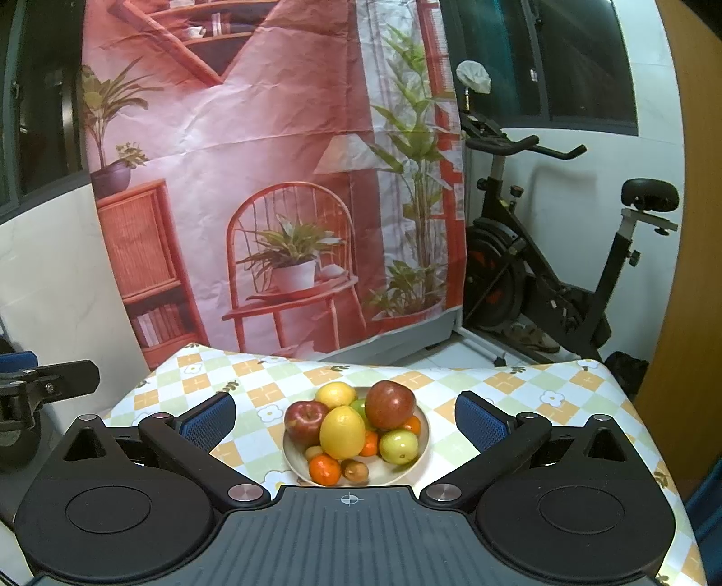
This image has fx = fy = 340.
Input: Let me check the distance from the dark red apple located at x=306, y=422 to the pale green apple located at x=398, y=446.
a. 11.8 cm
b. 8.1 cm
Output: a
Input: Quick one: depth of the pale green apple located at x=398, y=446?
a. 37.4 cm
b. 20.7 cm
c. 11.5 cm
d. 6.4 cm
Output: a
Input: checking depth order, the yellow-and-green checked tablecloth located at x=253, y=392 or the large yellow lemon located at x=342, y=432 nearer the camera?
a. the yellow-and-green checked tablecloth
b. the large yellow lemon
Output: b
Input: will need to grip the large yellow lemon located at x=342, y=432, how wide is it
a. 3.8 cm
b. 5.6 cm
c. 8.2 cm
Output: b
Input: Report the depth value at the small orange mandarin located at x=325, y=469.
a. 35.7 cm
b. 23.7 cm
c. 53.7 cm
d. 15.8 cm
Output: a
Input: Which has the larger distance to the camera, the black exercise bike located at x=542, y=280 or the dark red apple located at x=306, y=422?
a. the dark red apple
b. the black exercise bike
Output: b
